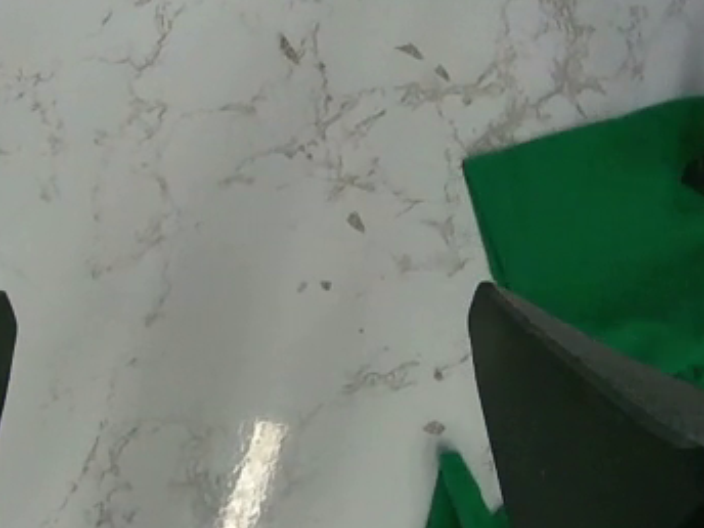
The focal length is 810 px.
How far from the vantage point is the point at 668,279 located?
438mm

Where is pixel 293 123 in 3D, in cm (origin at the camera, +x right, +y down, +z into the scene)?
(-2.8, -6.6, 37.5)

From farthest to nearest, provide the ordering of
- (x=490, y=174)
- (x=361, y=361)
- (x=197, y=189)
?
1. (x=490, y=174)
2. (x=361, y=361)
3. (x=197, y=189)

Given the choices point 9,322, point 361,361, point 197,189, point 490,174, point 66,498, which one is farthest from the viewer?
point 490,174

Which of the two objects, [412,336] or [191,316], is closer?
[191,316]

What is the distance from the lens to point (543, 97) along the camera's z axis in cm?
42.8

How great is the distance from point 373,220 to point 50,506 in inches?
7.58

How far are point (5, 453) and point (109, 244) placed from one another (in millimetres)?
97

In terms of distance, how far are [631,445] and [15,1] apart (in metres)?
0.323

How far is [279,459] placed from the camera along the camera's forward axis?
365 mm

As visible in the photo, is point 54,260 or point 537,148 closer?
point 54,260

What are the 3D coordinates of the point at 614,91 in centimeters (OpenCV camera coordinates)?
(14.0, -9.4, 44.6)

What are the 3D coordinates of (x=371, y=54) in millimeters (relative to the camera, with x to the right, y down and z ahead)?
(9, -103, 392)

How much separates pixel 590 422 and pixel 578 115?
35.7cm

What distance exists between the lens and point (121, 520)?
0.337m

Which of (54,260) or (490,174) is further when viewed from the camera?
(490,174)

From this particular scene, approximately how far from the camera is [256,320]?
364 mm

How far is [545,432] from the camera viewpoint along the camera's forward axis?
12.0 cm

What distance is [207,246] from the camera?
1.169 feet

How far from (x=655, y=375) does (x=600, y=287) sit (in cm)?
33.0

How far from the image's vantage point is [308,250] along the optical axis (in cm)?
37.5

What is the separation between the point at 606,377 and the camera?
4.15 inches

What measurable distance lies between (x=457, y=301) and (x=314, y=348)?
0.077 meters
